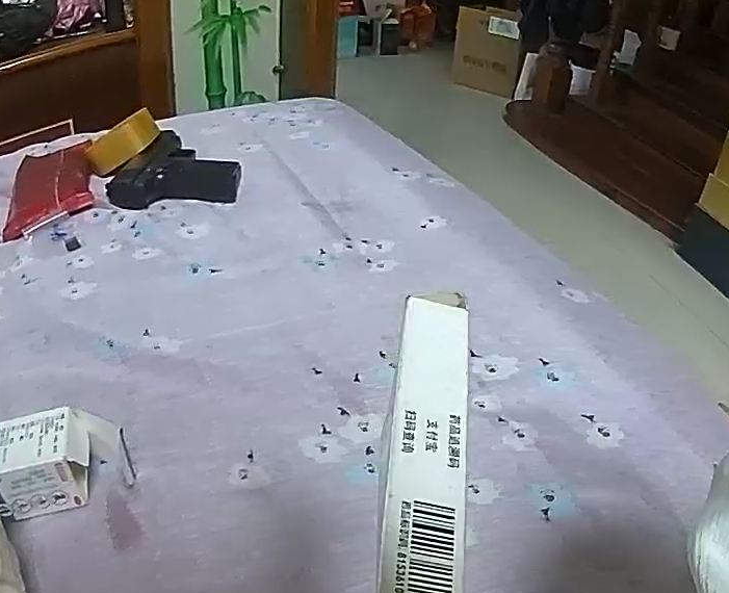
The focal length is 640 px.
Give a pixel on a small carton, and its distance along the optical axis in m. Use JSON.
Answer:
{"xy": [20, 469], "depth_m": 0.246}

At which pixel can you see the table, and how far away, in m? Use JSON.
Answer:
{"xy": [228, 287], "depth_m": 0.416}

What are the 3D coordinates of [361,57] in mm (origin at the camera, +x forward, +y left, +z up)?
(4112, 42, 1624)

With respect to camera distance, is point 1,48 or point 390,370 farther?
point 1,48

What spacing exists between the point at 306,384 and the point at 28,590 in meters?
0.18

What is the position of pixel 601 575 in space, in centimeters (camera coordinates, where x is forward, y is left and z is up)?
(24.0, -10.2, -11.6)

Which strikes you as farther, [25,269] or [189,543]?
[25,269]

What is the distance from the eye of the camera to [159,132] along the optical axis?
600mm

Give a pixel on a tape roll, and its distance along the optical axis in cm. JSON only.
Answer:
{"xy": [124, 138], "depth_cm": 56.6}

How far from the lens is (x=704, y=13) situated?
9.372 ft

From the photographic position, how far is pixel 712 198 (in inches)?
76.22

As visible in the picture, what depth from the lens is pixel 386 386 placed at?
0.34 metres

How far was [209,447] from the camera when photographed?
11.82 inches

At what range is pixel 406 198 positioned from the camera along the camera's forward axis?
52.8cm

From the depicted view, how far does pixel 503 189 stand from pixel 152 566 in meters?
2.33

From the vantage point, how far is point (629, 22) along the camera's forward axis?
3.06 metres

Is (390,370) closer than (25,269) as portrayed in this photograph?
Yes

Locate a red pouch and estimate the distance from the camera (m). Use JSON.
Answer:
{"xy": [48, 196], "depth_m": 0.511}

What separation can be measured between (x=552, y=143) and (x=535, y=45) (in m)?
0.57

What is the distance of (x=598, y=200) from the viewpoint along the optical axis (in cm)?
243.4

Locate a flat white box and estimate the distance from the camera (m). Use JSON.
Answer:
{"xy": [427, 516], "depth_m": 0.095}

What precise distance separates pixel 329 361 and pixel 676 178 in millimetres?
2410
